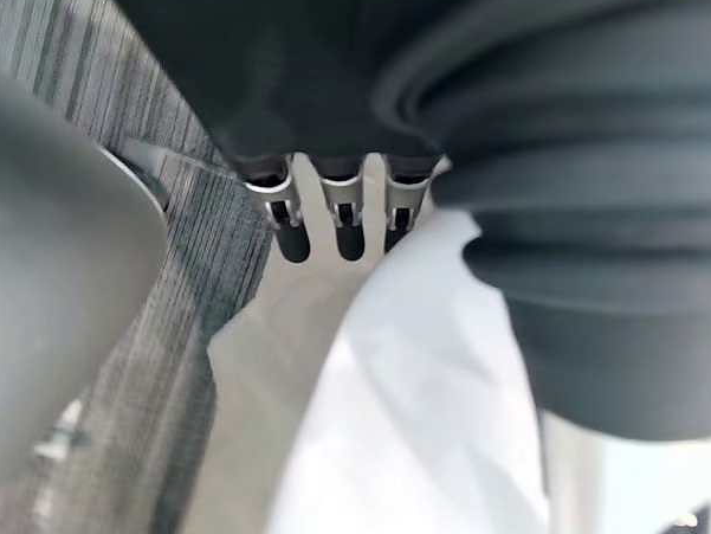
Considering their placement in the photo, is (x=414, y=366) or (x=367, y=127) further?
(x=414, y=366)

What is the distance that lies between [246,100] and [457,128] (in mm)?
45

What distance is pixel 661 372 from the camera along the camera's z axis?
6.0 cm

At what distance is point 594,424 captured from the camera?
70 millimetres

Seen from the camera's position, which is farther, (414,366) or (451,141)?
(414,366)

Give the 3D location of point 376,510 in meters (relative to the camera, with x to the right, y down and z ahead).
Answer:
(0.010, 0.115, 0.165)

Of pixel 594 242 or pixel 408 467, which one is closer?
pixel 594 242

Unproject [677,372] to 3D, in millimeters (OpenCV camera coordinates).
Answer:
(55, 18, 59)

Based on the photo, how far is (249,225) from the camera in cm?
68.3

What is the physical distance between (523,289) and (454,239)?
0.348ft

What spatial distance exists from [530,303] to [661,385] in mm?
25

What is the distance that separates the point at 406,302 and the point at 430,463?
0.077m

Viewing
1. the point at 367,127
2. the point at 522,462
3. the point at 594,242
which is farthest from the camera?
the point at 522,462

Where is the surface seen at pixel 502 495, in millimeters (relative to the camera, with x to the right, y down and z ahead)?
(65, 101, 153)

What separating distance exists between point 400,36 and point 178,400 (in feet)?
2.697

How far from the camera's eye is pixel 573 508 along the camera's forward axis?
0.080 m

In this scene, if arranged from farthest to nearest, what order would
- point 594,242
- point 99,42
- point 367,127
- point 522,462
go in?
point 99,42 → point 522,462 → point 367,127 → point 594,242

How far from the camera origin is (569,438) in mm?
76

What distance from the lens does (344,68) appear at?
0.065 meters

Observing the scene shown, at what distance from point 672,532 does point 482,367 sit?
0.289 feet

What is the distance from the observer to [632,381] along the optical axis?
63 mm

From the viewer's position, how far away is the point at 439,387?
0.549 feet

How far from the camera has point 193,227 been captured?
2.266 ft
